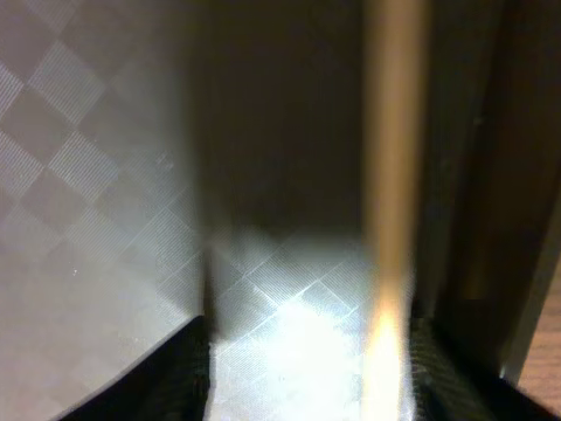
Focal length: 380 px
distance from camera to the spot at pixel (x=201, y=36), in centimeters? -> Close to 7.6 cm.
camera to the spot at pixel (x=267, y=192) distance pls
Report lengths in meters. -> Maybe 0.087 m.
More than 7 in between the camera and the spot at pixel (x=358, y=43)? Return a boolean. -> false
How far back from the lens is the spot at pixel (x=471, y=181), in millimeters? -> Close to 81 mm.
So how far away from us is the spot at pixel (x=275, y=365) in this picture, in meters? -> 0.106 m or so.
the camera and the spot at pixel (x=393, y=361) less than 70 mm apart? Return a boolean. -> false
